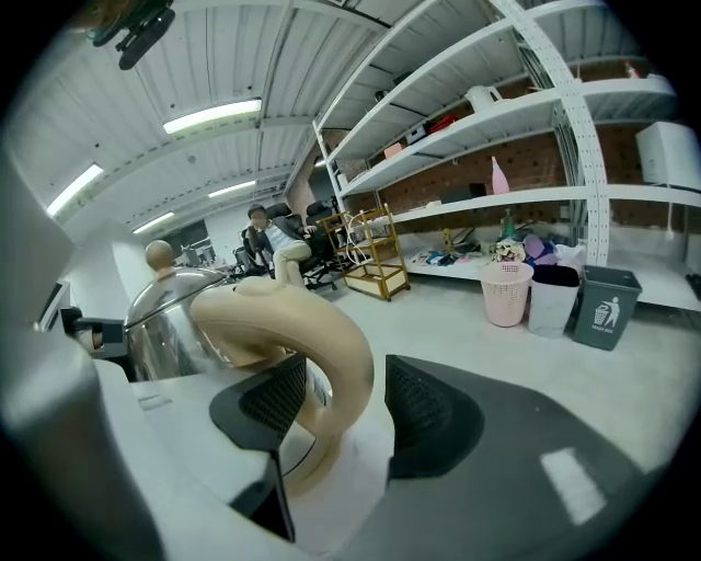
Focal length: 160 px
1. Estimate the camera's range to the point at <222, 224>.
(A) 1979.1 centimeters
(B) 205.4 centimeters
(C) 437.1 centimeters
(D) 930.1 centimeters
(C) 437.1 centimeters
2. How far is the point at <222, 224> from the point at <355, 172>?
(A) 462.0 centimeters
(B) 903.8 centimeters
(A) 462.0 centimeters
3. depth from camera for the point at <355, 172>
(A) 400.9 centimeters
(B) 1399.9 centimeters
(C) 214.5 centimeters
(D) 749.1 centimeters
(C) 214.5 centimeters
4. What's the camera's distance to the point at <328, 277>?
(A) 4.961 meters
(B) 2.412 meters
(B) 2.412 meters
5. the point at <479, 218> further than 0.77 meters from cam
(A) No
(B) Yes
(B) Yes
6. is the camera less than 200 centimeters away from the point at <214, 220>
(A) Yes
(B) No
(B) No
